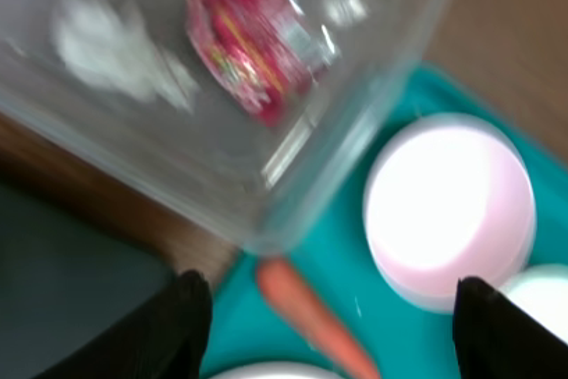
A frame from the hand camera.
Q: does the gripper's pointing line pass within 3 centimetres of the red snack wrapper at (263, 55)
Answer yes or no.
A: No.
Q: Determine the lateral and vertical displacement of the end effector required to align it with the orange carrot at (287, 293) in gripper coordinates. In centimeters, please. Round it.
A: 3 to the left and 15 down
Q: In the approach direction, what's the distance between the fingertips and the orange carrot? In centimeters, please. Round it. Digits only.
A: 15
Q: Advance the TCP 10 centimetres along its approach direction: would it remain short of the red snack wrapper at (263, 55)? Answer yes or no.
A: Yes.
